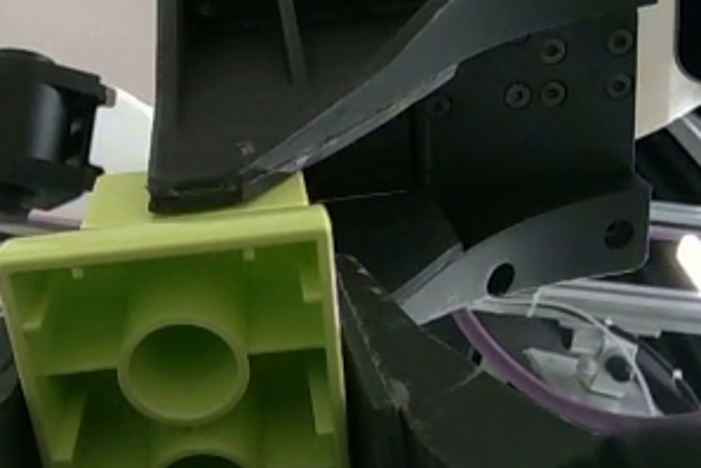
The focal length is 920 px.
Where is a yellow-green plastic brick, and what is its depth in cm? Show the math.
Location: (177, 349)
Endpoints: (32, 407), (341, 377)
Span in the image = √((341 - 32)² + (407 - 377)²) = 310 px
Physical span ≈ 3.3 cm
Distance from the camera = focal length × physical span / span in the image = 920 × 3.3 / 310 = 9.8 cm
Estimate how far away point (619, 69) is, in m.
0.204
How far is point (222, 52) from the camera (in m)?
0.172
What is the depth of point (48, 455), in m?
0.101
